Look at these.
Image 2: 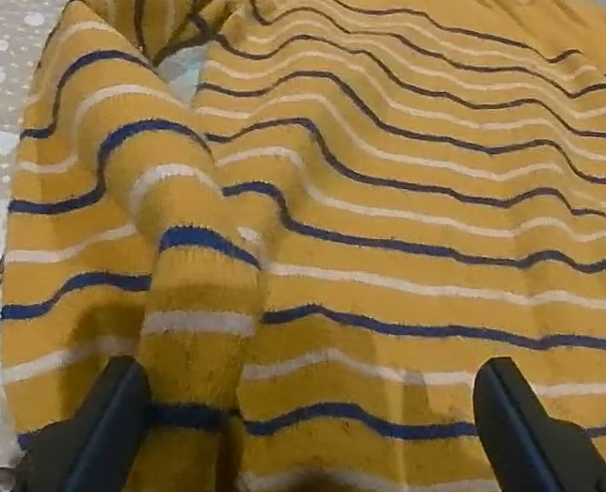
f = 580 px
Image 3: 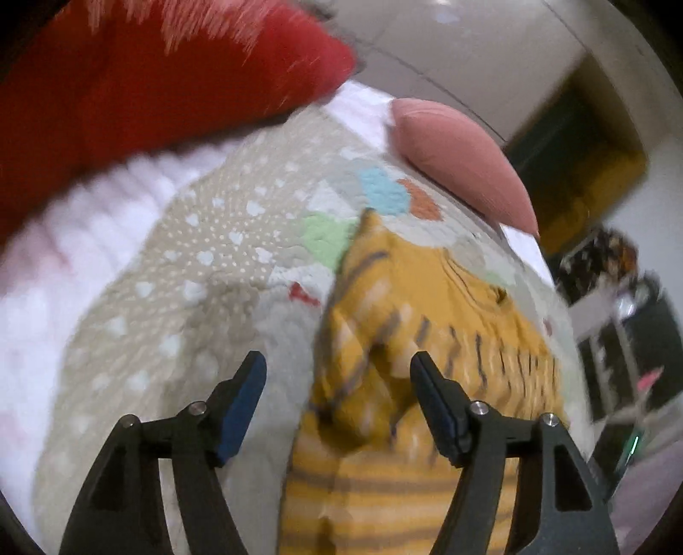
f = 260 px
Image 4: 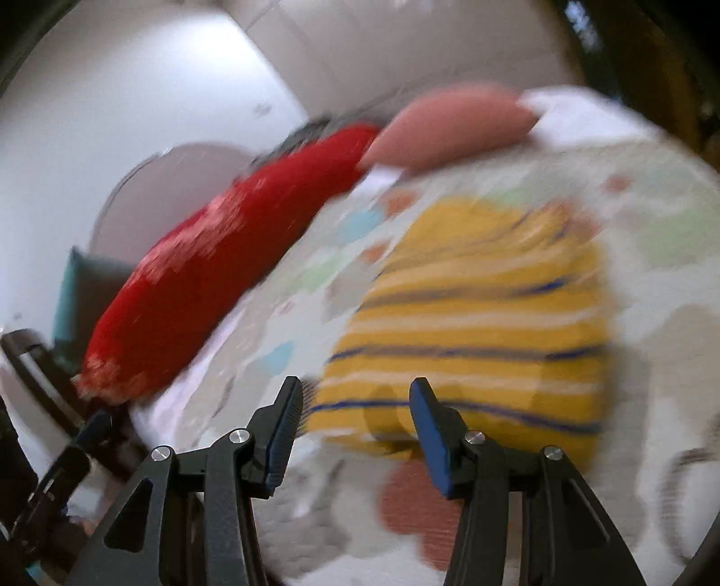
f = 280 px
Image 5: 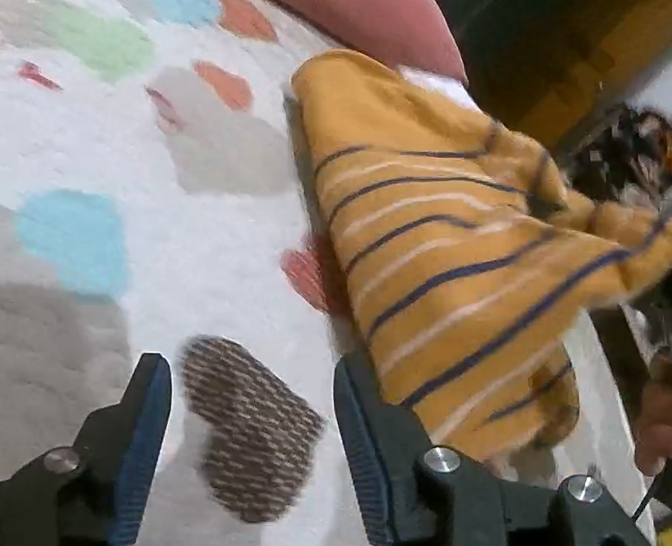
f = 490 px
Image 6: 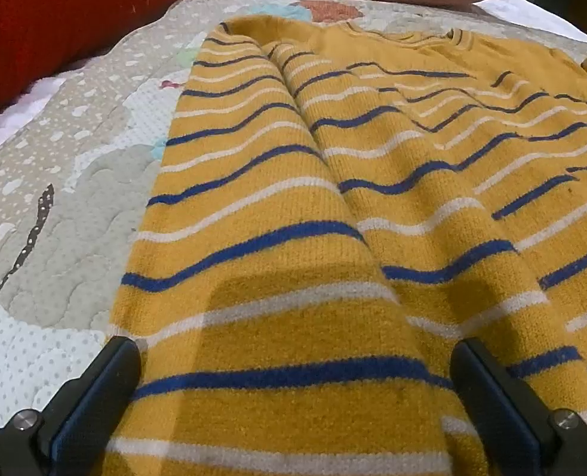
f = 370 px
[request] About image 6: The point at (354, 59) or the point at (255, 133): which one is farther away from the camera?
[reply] the point at (354, 59)
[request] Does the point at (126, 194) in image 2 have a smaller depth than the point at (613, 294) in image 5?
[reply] yes
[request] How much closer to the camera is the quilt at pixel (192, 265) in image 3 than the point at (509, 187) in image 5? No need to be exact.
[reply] 0.16 m
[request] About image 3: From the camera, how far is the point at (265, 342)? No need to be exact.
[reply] ~0.16 m
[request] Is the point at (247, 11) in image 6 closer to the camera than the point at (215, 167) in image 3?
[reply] no
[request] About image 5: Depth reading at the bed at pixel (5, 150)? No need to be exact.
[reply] ~0.17 m
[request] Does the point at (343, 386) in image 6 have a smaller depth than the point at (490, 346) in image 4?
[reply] yes
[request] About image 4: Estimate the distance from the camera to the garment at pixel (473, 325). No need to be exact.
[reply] ~0.15 m
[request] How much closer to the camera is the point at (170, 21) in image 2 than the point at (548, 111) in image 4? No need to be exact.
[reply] 0.24 m
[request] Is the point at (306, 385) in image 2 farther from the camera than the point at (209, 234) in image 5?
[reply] no
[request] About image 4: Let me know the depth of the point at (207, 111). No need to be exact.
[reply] ~1.29 m
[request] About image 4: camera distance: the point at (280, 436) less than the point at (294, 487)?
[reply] yes
